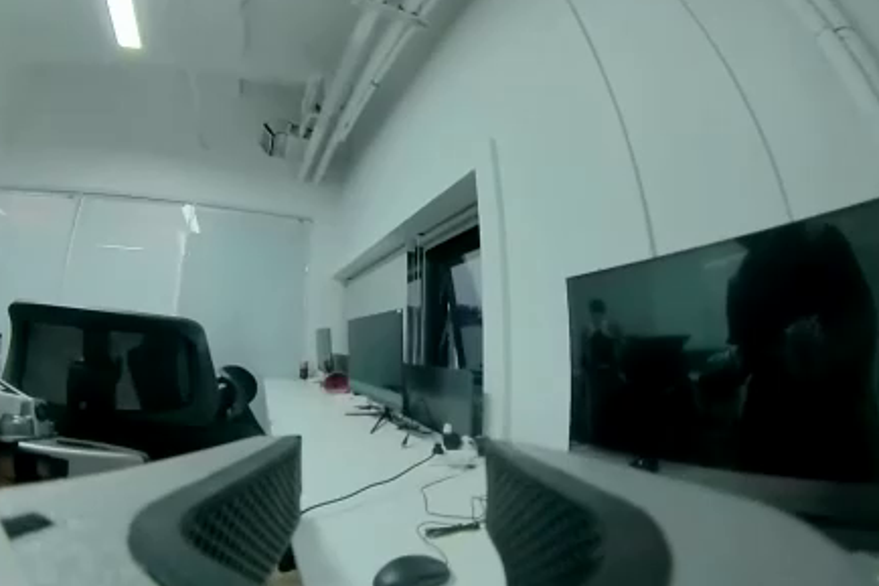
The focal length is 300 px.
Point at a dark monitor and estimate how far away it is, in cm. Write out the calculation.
Pixel: (377, 333)
Edges: (376, 315), (376, 400)
Apparent size = 400 - 315 = 85 px
Physical size ≈ 35.0 cm
Depth = focal length * physical size / apparent size = 300 * 35.0 / 85 = 123.5 cm
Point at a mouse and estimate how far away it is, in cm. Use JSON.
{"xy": [410, 574], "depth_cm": 32.5}
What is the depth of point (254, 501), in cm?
6.8
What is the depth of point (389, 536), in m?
0.46
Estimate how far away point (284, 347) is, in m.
2.70
